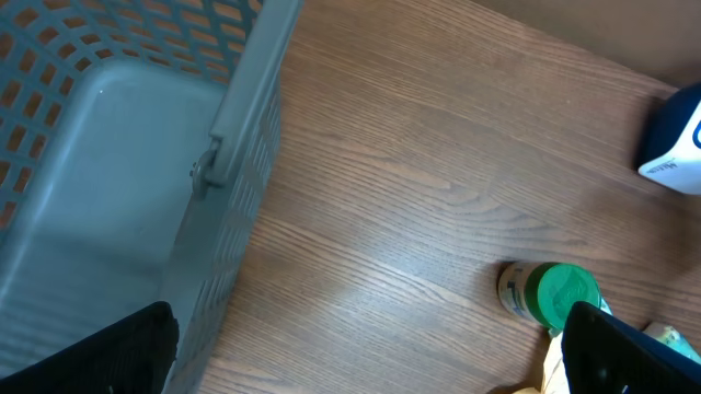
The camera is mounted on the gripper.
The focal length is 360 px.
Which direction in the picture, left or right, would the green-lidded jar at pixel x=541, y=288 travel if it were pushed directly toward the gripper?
Left.

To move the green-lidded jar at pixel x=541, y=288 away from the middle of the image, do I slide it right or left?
Right.

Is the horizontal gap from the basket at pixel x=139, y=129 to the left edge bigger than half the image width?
No.

